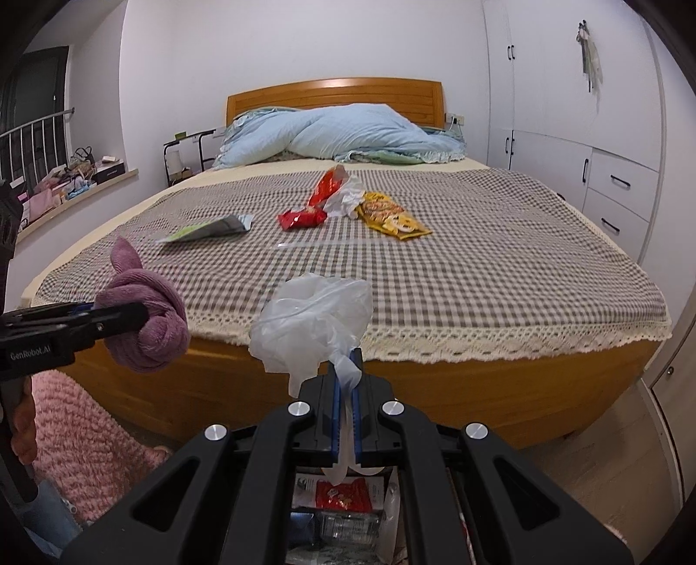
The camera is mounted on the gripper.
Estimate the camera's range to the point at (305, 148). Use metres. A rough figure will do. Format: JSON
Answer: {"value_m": 1.35}
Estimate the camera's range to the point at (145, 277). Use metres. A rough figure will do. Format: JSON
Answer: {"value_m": 0.15}
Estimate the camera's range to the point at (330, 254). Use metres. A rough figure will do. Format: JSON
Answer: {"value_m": 0.37}
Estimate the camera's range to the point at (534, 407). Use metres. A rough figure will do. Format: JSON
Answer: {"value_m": 0.29}
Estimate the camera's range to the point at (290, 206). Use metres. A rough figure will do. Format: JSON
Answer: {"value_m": 0.58}
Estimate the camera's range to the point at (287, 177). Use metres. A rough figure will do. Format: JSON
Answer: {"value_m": 0.90}
